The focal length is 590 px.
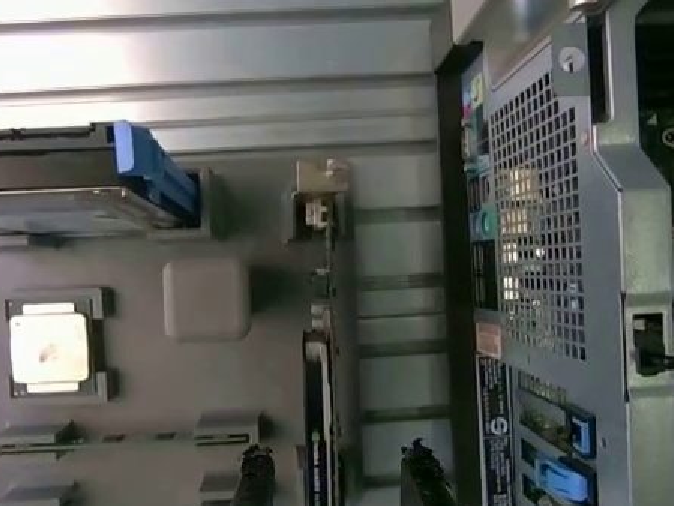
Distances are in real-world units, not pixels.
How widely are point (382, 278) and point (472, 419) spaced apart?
3.83 inches

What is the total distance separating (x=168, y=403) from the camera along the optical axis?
1.097 ft

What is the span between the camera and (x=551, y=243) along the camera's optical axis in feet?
0.80

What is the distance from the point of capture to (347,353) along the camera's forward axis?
13.63 inches

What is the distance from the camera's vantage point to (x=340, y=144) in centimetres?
35.4

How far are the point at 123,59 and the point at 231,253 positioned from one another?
0.426 feet

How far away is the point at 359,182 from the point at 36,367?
21.0 centimetres

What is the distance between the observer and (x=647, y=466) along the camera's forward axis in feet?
0.62

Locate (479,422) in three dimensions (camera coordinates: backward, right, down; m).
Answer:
(-0.338, 0.082, 0.098)

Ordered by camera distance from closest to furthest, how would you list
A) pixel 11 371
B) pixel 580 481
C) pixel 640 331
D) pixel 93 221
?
pixel 640 331 → pixel 580 481 → pixel 93 221 → pixel 11 371

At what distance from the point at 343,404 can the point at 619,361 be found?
0.18 metres

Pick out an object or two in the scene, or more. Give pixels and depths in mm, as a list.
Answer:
- case (539, 213): 251 mm
- tray (149, 379): 334 mm

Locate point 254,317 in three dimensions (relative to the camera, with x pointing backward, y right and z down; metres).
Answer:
(-0.342, -0.048, 0.038)

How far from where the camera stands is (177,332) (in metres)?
0.20

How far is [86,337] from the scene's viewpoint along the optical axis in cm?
31.7

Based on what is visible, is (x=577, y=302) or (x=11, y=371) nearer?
(x=577, y=302)

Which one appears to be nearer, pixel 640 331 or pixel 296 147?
pixel 640 331

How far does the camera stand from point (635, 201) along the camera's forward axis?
0.19 meters
